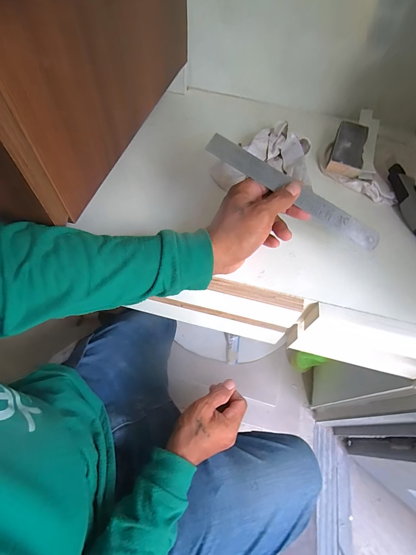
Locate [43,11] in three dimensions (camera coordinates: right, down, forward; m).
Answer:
(-0.157, -0.254, 0.247)

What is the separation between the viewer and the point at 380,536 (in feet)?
2.127

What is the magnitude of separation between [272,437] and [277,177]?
44.0 cm

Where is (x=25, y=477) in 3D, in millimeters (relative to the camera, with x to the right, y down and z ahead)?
(-171, 187, 242)

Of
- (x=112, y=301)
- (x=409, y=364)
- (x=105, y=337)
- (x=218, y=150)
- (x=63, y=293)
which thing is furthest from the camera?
(x=105, y=337)

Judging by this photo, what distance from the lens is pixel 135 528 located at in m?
0.296

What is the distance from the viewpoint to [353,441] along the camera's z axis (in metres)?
0.693

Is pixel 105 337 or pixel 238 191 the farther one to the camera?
pixel 105 337

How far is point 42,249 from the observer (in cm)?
24.9

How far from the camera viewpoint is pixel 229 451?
42.4 centimetres

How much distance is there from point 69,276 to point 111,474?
29.7cm

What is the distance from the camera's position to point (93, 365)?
0.483 metres

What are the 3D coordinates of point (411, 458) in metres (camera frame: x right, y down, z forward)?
(0.395, 0.351, 0.502)

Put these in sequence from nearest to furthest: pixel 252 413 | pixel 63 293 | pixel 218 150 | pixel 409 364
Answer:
pixel 63 293
pixel 218 150
pixel 409 364
pixel 252 413

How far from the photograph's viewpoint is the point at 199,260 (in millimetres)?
279

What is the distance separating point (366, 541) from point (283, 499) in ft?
1.659

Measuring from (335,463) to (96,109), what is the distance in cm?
89.0

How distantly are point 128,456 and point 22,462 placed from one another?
0.584ft

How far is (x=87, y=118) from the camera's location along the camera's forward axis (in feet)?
0.959

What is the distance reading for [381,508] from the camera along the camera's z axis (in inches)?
26.40

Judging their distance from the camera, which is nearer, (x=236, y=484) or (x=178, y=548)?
(x=178, y=548)

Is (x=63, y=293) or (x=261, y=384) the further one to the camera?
(x=261, y=384)

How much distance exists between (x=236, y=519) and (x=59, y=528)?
0.226m
